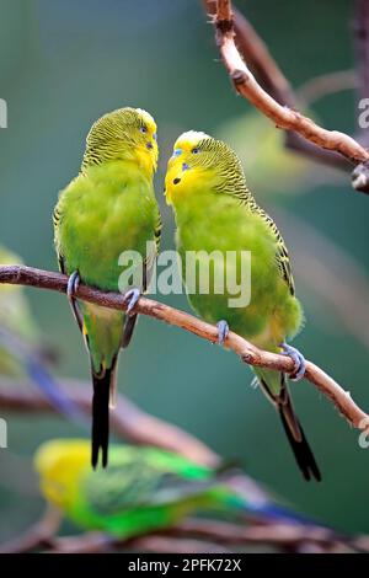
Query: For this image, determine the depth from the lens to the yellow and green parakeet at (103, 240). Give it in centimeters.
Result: about 62.8 cm
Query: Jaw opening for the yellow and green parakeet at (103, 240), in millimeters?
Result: about 51 mm
